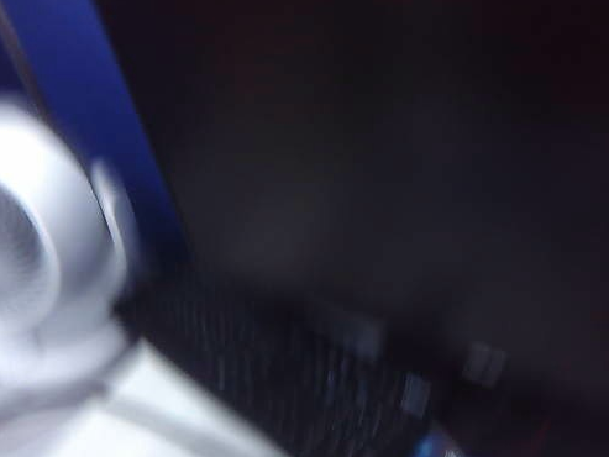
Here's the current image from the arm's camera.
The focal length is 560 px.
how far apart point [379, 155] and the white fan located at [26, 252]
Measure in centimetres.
approx. 43.1 centimetres
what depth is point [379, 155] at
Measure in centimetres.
approx. 36.4 centimetres
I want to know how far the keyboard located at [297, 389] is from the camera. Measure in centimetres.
approx. 59.7 centimetres
